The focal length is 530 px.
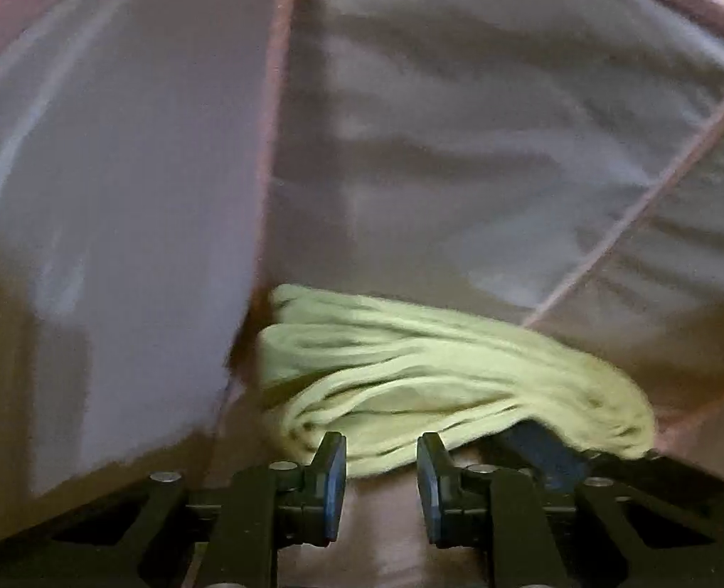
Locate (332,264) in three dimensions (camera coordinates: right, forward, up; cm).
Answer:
(-1.2, 21.6, 1.2)

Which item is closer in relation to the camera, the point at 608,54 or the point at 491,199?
the point at 608,54

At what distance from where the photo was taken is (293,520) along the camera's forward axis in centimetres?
10.2

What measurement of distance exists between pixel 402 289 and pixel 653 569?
169 millimetres

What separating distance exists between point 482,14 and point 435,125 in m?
0.042

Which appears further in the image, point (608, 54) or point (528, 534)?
point (608, 54)

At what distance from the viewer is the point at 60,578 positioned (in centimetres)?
5.7

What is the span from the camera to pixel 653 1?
113 mm

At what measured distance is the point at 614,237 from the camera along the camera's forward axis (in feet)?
0.592

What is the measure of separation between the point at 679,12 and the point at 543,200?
82mm

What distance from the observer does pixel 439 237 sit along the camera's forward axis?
0.198m

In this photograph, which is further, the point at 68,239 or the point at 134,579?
the point at 68,239

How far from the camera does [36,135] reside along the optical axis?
0.237 feet

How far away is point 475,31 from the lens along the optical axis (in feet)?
0.439

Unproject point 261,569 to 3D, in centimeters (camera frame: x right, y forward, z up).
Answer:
(-1.5, 6.8, -3.9)

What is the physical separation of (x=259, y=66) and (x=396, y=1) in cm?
4.2

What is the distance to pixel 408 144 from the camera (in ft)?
0.559
